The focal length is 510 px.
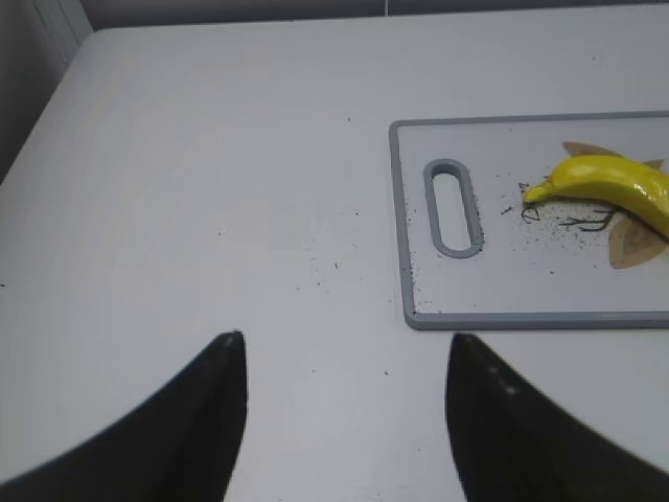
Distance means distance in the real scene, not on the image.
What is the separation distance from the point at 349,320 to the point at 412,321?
4.7 cm

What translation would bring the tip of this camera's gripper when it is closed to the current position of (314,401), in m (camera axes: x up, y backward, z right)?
(-0.079, -0.227, -0.018)

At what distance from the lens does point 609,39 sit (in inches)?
23.13

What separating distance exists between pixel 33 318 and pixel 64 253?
0.06m

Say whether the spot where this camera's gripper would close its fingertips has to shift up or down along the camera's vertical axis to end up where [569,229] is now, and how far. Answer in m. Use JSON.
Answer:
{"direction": "up", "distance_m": 0.038}

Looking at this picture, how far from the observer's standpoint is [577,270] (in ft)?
1.29

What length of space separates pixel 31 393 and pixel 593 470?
390 mm

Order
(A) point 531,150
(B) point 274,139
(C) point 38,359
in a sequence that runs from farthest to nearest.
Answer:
(B) point 274,139 > (A) point 531,150 > (C) point 38,359

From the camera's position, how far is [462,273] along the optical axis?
398 mm

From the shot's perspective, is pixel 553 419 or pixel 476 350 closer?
pixel 553 419

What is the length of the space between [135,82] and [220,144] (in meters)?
0.16

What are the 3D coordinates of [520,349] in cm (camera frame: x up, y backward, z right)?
(-8.0, -36.3, 12.8)

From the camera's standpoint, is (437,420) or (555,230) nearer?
(437,420)

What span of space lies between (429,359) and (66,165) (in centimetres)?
39.0

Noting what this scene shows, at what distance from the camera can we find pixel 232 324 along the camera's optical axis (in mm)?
386

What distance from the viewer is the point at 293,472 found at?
1.049 feet

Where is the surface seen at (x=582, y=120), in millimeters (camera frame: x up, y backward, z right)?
(111, -499, 237)

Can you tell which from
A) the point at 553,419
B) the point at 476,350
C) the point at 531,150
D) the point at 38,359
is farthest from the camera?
the point at 531,150

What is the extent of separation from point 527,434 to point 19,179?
541 mm

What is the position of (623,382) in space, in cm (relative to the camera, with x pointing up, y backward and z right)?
(-9.7, -34.5, 19.0)

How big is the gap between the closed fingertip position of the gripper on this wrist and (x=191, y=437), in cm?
4.6

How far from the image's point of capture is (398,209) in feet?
1.46

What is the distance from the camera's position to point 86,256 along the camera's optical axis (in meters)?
0.43

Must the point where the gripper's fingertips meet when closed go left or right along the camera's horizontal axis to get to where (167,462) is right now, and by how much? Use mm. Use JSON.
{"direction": "left", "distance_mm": 25}

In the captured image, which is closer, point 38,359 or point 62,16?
point 38,359

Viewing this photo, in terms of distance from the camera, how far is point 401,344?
370 millimetres

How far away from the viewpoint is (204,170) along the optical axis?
0.49 metres
